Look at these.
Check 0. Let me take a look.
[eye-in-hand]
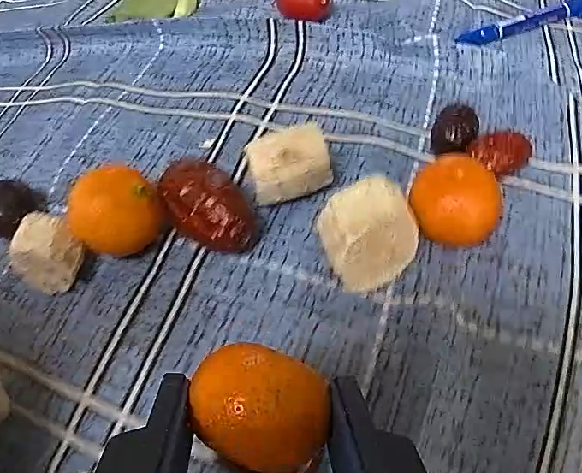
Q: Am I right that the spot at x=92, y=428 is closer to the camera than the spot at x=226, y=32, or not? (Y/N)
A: Y
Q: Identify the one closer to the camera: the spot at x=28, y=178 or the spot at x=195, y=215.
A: spot at x=195, y=215
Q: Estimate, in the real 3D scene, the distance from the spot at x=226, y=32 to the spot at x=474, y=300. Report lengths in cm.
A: 19.7
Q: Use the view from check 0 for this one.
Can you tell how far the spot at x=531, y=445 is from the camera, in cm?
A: 13.8
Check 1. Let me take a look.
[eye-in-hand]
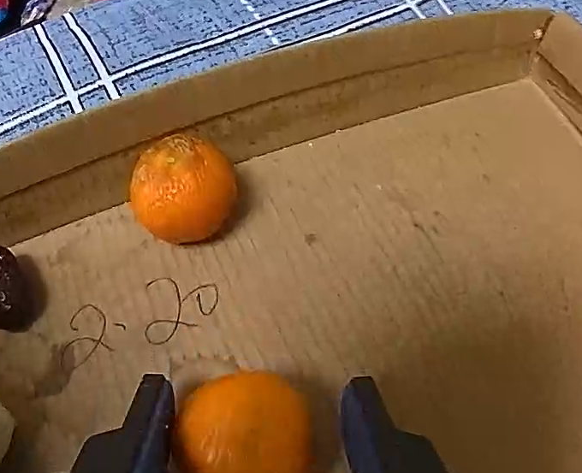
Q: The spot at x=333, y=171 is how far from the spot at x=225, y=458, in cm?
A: 10.5
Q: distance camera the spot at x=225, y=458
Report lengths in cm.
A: 10.4
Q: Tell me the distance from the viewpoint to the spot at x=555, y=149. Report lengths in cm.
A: 19.1
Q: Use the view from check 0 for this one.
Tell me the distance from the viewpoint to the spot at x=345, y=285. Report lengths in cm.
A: 17.6
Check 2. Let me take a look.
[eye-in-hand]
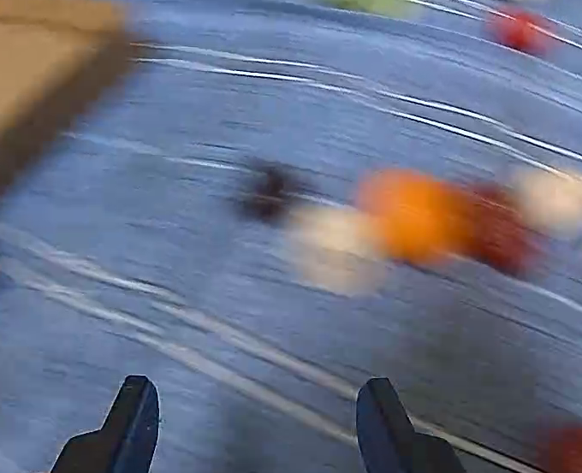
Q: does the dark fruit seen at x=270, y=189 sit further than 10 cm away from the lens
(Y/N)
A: Y
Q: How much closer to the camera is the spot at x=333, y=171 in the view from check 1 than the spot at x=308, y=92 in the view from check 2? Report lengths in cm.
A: 9.1
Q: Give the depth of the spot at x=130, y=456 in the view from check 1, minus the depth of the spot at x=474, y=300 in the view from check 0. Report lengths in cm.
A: -8.6
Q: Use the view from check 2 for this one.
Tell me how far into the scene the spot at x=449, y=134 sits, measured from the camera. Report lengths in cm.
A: 24.7
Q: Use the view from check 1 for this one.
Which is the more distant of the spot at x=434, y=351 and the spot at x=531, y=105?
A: spot at x=531, y=105
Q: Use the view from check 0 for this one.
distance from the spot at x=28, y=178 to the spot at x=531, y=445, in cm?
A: 24.1
